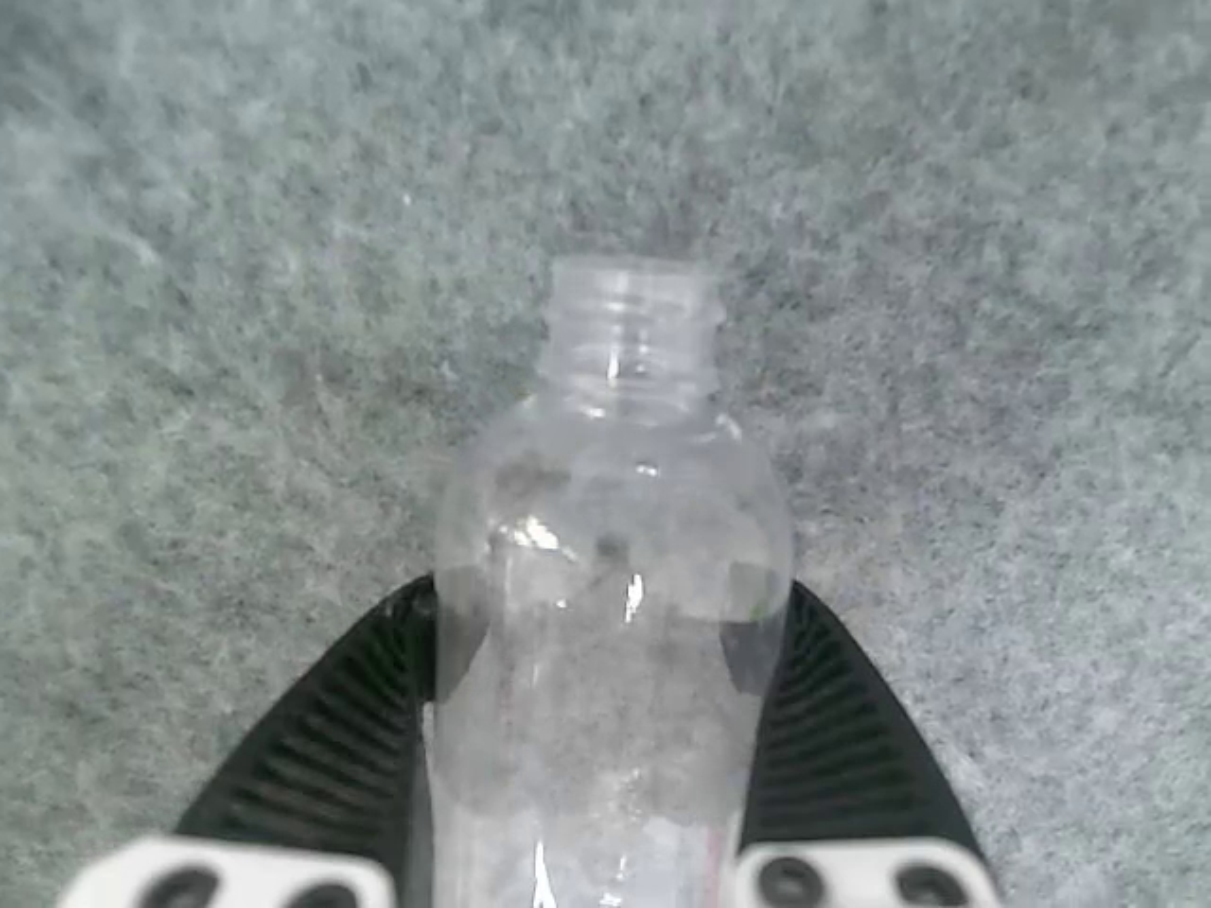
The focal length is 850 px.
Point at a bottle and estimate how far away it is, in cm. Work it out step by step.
Location: (615, 521)
Endpoints: (438, 580), (788, 589)
Size in pixels = √((788 - 438)² + (589 - 580)²) = 350 px
Real size ≈ 5.2 cm
Distance from the camera = focal length × real size / size in pixels = 850 × 5.2 / 350 = 12.6 cm
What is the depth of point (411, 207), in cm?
11.5
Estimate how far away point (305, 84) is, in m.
0.11
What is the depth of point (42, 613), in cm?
13.0
